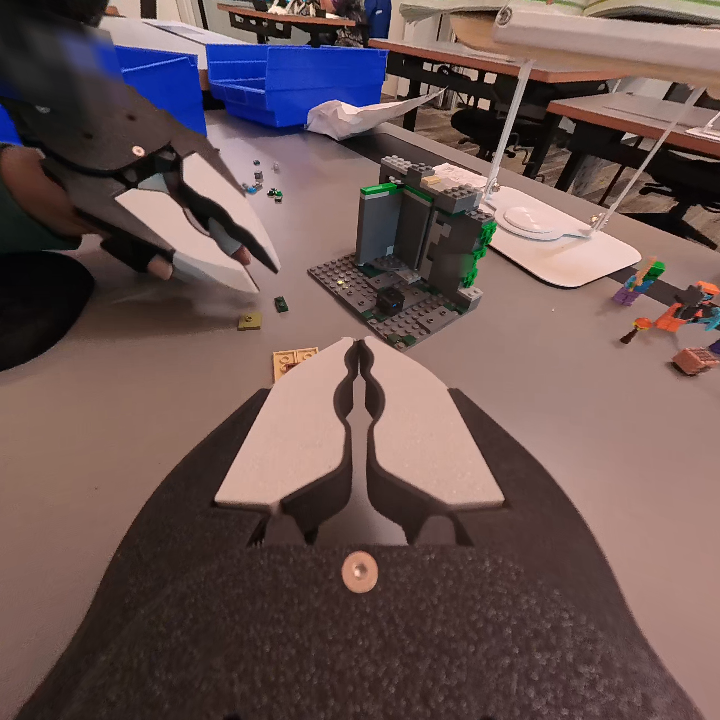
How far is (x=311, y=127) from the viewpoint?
1.901ft

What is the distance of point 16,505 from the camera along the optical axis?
146mm

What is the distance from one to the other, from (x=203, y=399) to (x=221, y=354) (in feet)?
0.127

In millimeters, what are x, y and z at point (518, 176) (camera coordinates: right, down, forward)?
(269, -312, 514)

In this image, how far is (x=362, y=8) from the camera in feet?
9.505

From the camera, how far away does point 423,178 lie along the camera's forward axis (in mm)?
240

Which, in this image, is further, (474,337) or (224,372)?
(474,337)

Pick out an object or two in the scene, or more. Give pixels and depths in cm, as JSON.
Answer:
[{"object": "small dark green plate", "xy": [281, 303], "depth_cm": 24.8}, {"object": "olive square tile", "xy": [249, 321], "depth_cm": 23.5}]

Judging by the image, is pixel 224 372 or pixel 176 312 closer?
pixel 224 372

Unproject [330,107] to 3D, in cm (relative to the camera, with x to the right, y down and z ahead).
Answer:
(-4.9, -41.7, 49.9)

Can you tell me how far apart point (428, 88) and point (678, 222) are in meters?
4.062

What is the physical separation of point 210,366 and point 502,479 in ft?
0.644

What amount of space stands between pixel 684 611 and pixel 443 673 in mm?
184

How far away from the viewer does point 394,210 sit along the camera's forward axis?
0.873ft

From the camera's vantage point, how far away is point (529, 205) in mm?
422

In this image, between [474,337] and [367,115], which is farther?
[367,115]

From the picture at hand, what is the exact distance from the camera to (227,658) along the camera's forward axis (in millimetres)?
41

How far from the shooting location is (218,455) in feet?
0.242
